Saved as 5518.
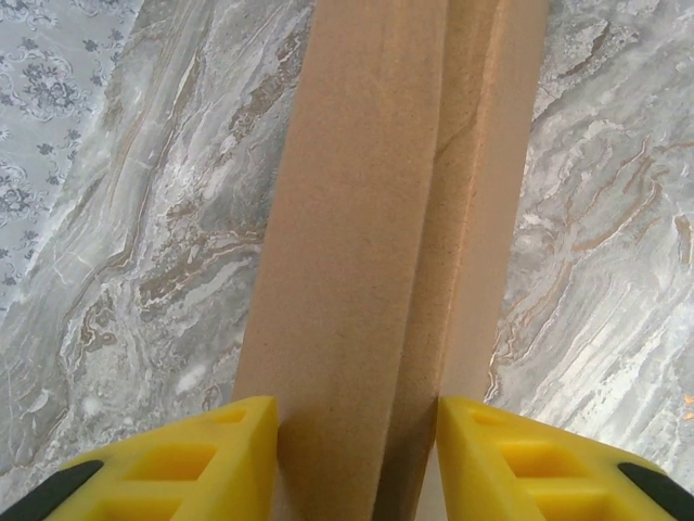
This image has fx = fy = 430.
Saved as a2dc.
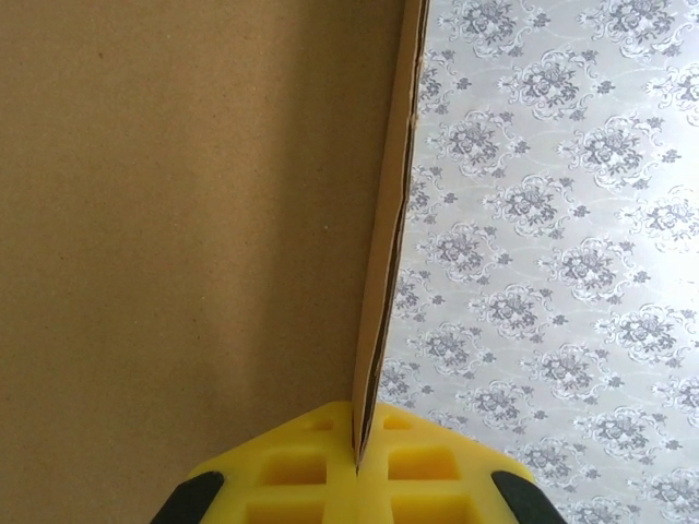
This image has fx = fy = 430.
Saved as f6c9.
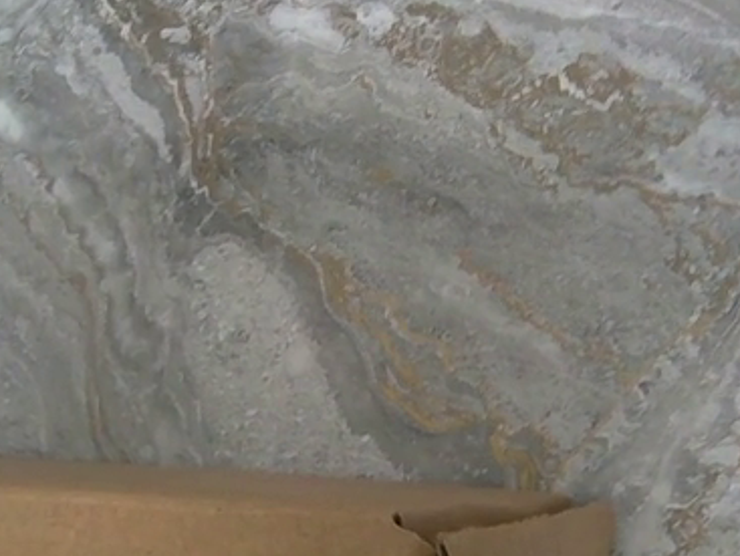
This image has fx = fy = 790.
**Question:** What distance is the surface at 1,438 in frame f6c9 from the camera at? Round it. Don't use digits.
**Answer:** thirteen inches

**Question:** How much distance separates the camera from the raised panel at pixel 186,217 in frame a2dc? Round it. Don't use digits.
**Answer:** five inches

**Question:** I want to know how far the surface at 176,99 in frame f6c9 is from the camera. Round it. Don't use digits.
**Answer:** fourteen inches

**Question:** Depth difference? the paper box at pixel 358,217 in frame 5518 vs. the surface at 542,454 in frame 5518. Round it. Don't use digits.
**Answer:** one inch

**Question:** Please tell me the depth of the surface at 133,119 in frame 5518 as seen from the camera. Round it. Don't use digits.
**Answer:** sixteen inches

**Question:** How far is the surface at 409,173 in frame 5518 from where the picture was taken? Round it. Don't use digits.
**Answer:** four inches

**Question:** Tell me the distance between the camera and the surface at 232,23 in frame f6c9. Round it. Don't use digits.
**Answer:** thirteen inches

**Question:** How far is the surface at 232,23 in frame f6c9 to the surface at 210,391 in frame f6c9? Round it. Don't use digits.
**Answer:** six inches

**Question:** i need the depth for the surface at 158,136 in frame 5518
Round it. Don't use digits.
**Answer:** fifteen inches

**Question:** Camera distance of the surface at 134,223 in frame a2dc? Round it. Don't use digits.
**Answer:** five inches

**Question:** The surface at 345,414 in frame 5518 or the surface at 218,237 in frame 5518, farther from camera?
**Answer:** the surface at 218,237 in frame 5518

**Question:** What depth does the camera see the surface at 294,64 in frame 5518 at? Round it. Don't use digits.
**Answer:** thirteen inches

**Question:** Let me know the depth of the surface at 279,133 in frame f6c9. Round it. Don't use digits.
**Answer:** thirteen inches

